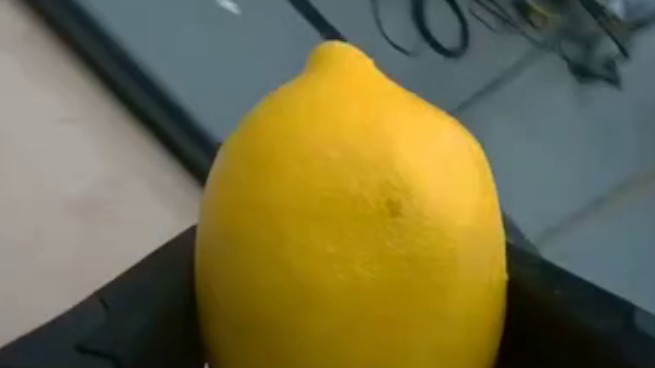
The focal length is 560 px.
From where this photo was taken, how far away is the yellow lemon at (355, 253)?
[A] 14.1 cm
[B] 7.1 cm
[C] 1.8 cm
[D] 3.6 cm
B
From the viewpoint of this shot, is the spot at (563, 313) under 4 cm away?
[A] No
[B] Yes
A
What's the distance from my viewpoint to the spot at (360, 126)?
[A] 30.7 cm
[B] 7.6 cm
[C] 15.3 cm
B
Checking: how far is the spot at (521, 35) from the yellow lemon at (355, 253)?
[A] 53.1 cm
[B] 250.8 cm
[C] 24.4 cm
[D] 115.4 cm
B
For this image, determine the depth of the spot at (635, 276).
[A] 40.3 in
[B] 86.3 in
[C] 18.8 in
B
